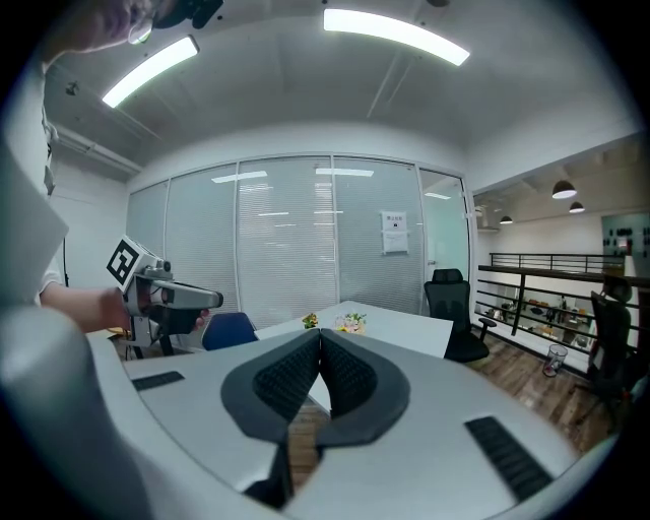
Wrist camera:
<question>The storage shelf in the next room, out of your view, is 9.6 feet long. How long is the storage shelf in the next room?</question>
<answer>The storage shelf in the next room is 9.6 feet long.</answer>
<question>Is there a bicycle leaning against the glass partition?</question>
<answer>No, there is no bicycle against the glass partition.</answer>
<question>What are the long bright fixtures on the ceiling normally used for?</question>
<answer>Lighting the room</answer>
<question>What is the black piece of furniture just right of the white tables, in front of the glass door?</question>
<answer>It is a black office chair.</answer>
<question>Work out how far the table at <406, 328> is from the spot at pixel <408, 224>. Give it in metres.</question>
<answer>1.25</answer>
